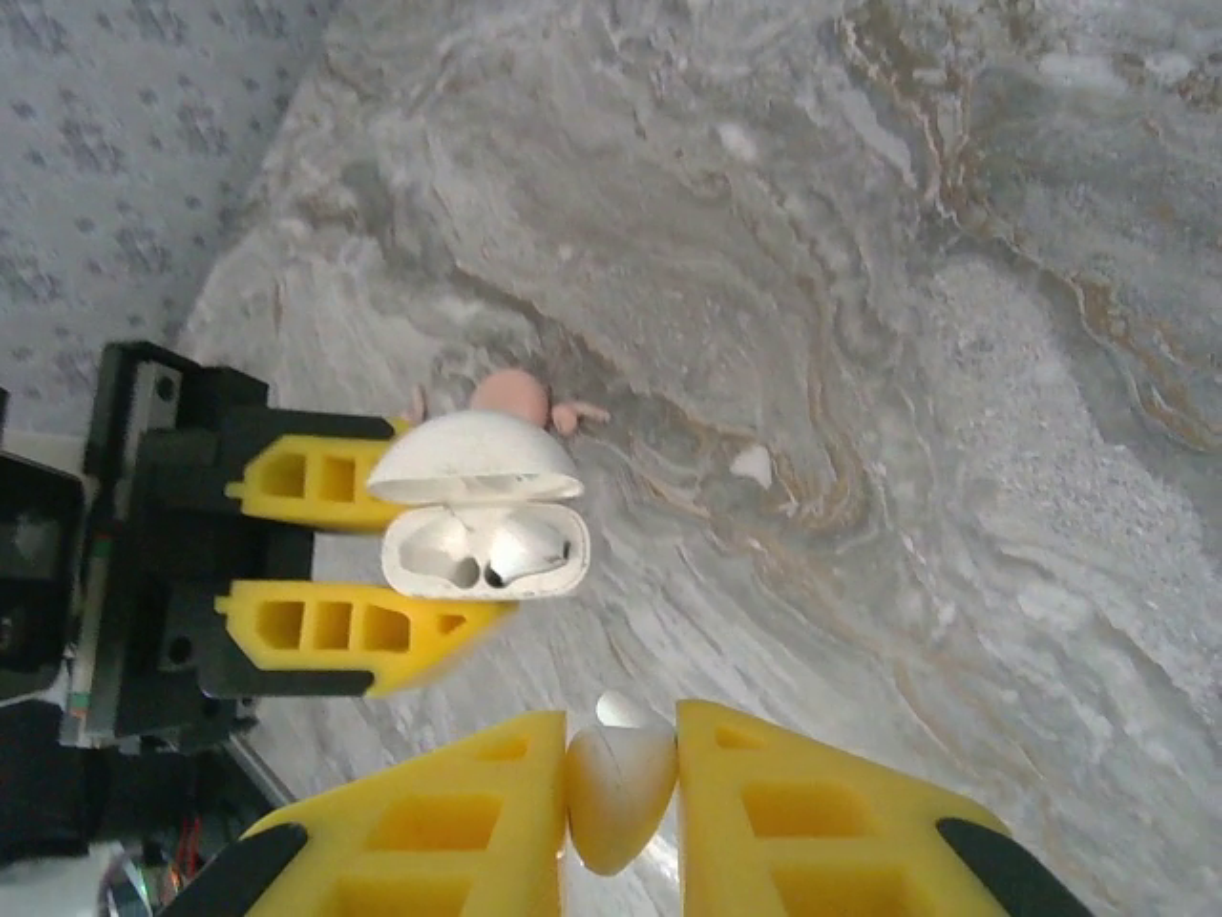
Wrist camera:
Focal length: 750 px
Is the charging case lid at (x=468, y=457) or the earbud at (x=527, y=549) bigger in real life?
The charging case lid.
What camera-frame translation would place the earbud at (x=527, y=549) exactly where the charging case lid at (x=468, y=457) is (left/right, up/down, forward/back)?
Left by 0.5 in, up by 0.8 in and back by 0.1 in.
